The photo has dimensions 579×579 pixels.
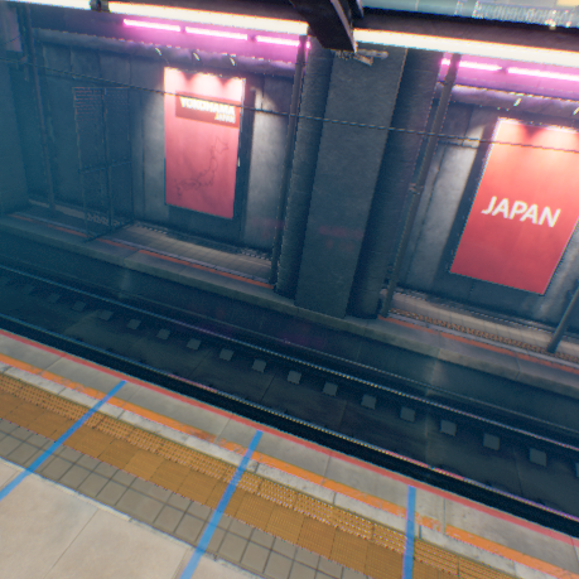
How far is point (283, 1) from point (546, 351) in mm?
11709

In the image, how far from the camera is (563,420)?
34.9 ft

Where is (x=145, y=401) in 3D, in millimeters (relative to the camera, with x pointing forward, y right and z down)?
(8006, -2847, 2198)

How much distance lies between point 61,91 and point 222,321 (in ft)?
34.4

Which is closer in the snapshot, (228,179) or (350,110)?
(350,110)

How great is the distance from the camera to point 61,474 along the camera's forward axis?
254 inches

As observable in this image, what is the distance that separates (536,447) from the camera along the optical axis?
389 inches

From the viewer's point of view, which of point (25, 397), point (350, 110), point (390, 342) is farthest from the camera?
point (390, 342)

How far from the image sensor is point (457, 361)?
36.3 ft

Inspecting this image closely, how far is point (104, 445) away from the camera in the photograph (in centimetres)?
701

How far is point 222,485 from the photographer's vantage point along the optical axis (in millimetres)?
6699

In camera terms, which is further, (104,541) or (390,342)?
(390,342)

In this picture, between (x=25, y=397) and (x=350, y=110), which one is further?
(x=350, y=110)

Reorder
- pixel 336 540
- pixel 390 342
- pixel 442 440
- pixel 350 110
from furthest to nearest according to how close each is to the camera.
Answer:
pixel 390 342 > pixel 442 440 > pixel 350 110 > pixel 336 540

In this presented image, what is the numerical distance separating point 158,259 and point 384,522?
10169 mm

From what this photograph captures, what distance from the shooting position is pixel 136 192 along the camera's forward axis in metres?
15.2

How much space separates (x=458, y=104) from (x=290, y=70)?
479 centimetres

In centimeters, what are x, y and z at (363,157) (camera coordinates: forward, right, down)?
(956, 177, -318)

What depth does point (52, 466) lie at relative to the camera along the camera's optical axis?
21.5ft

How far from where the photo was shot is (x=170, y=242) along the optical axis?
1462 cm

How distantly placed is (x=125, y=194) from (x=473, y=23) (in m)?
14.6

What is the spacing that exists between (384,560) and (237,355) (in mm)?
6546

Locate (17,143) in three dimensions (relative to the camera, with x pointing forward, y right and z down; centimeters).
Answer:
(1447, -1005, -541)
